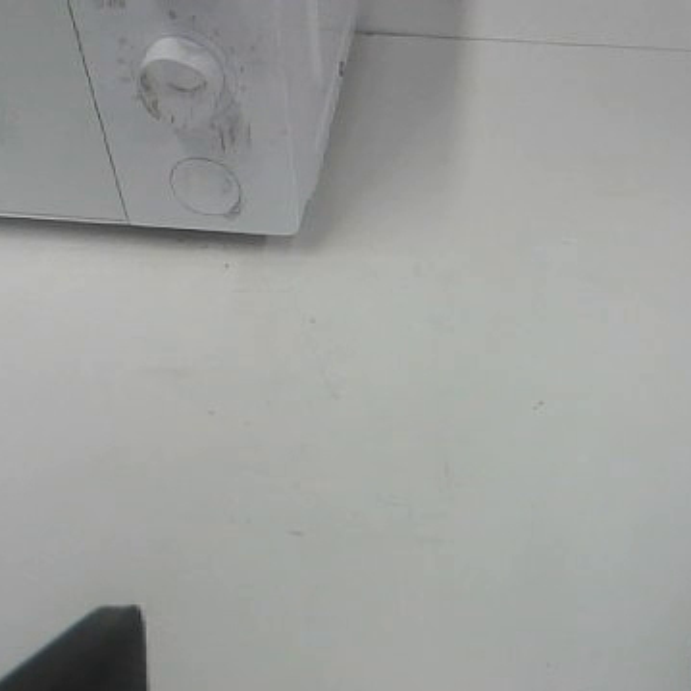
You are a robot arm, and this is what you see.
If only the right half of the picture were kept, would the round button located at [203, 183] be cropped out? -> Yes.
After a pan to centre the round button located at [203, 183] that stops halfway, on which side of centre does the round button located at [203, 183] remain, left or right? -> Left.
With 12 o'clock as straight ahead, which is closer to the direction of the white microwave located at [160, 114] for a viewer in front of the camera looking back at it: 3 o'clock or 9 o'clock? -> 3 o'clock.
